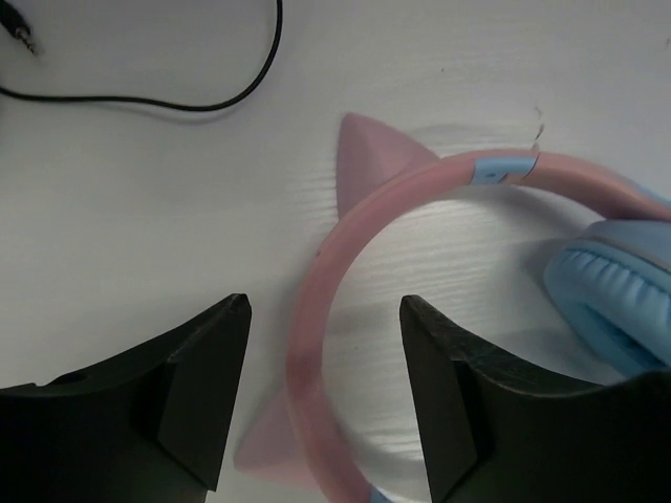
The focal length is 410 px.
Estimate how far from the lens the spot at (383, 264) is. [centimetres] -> Looks like 18.5 cm.
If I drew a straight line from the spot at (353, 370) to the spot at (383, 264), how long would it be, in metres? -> It's about 0.050 m.
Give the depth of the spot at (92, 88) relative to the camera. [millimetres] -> Close to 181 mm.
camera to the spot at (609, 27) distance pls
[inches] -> About 7.3 in from the camera.
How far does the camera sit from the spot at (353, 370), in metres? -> 0.186 m.
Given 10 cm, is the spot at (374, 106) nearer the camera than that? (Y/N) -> N.
